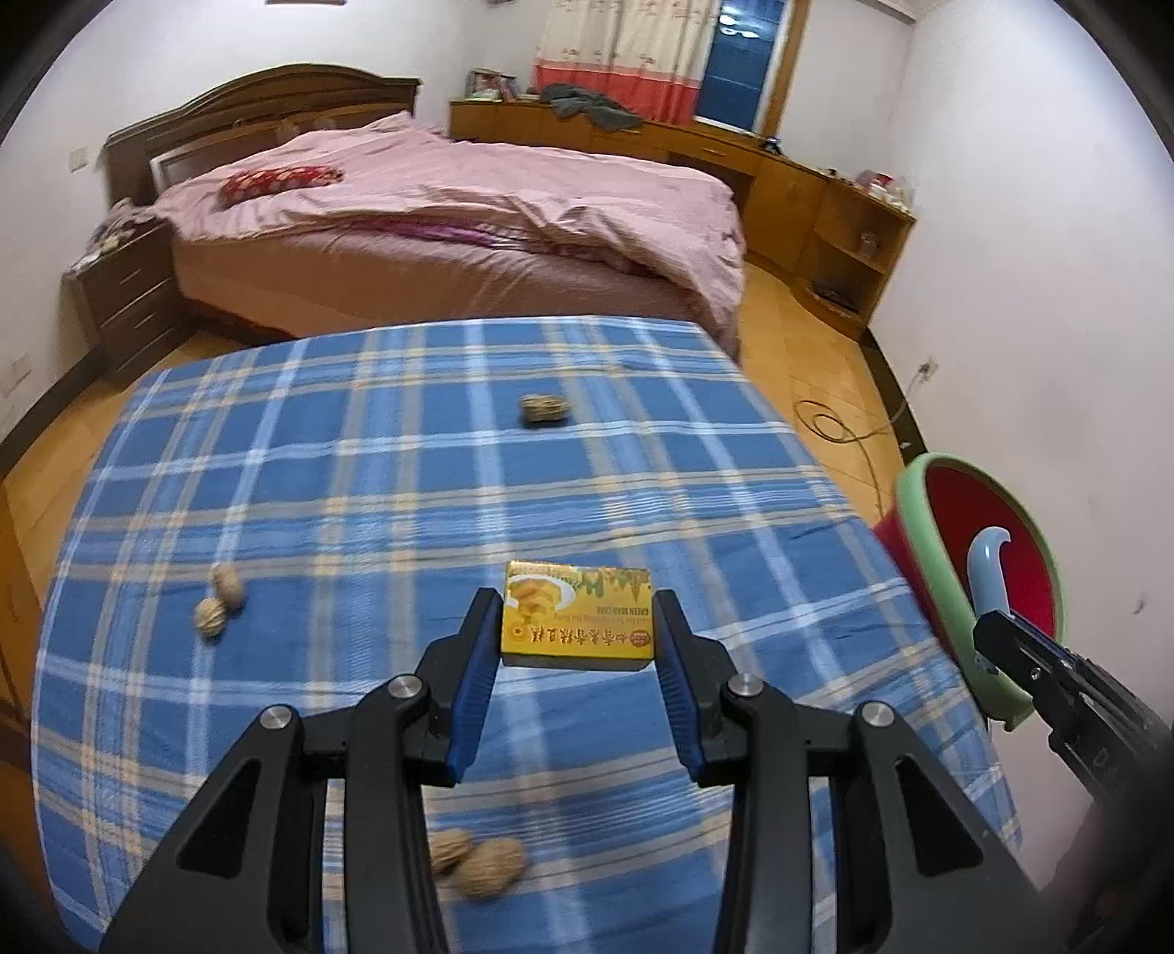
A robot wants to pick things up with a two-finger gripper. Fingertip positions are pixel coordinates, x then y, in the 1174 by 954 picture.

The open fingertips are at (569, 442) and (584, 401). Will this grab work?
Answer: No

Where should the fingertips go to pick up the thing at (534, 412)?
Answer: [[532, 440], [550, 390]]

